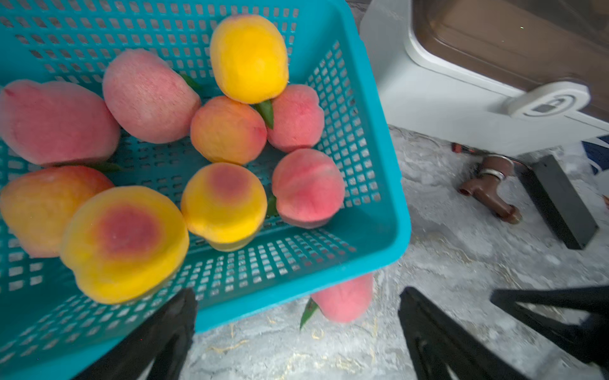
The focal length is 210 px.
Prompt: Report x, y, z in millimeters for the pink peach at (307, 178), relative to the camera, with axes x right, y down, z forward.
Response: [8, -1, 206]

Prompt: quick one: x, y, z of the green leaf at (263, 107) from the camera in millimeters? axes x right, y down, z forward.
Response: [-37, -70, 221]

